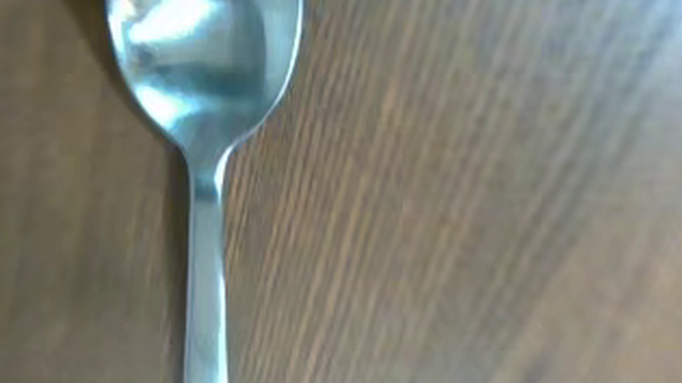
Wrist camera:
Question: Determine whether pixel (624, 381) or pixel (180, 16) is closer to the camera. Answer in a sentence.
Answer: Pixel (180, 16) is closest.

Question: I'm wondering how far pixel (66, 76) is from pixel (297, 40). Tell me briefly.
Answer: Close to 5.4 centimeters.

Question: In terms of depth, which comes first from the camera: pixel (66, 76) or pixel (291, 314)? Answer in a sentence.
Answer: The nearer one is pixel (66, 76).

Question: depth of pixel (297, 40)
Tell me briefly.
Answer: Estimated at 15.5 centimeters.

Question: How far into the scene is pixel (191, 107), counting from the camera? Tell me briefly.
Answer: Depth: 15.9 centimeters.

